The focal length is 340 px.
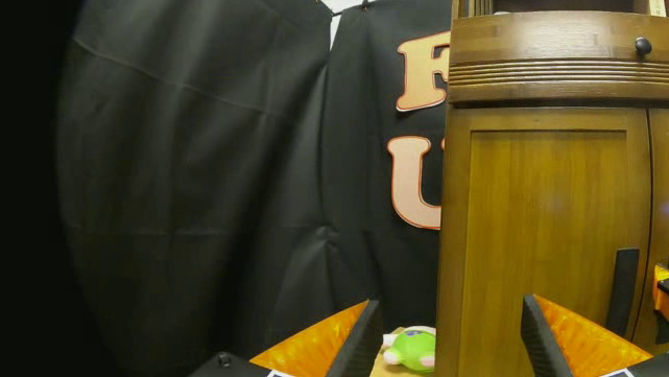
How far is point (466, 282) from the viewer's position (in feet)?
1.284

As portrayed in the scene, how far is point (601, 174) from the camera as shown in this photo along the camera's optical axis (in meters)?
0.290

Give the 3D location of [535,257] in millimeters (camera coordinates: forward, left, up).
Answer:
(339, -233, -102)

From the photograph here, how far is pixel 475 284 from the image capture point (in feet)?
1.261

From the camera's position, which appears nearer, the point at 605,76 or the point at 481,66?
the point at 605,76

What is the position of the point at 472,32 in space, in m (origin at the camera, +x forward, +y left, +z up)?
(0.382, -0.176, 0.244)

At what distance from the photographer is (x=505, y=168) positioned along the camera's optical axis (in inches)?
14.06

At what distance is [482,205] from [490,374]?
0.957 ft

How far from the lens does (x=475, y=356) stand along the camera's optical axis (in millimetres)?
389

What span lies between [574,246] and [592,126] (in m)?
0.168

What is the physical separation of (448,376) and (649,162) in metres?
0.447

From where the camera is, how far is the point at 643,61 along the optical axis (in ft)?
0.795

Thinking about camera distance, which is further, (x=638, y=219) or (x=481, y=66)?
(x=481, y=66)

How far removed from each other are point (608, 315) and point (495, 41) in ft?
1.388

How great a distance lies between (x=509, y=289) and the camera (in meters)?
0.359

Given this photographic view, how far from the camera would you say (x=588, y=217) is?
30.2 centimetres

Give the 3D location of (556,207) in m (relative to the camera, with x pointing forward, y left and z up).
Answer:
(0.323, -0.253, -0.031)

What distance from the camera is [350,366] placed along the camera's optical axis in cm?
10.5

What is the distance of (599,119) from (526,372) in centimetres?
40.7

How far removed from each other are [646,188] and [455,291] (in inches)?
11.31
